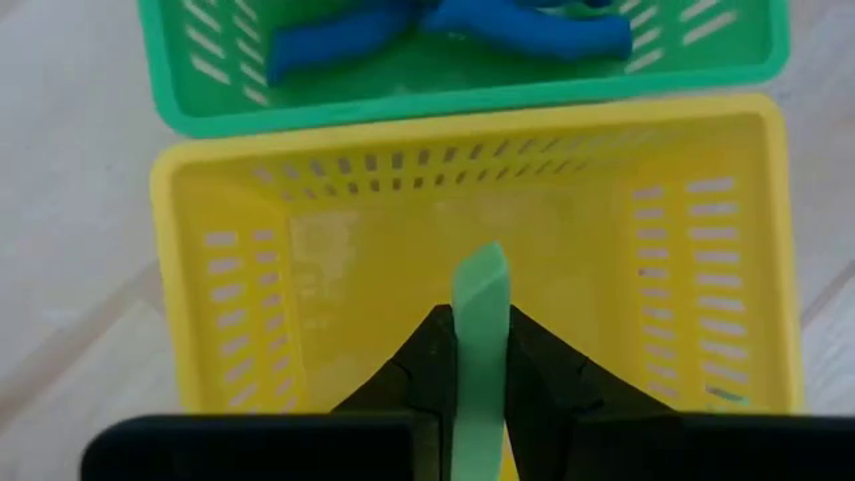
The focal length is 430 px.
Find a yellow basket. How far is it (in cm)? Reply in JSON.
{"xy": [269, 321], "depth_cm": 13.8}
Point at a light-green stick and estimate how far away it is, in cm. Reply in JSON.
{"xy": [480, 336], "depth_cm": 8.9}
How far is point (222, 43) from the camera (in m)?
0.119
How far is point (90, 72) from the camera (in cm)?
14.7
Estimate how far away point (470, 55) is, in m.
0.154
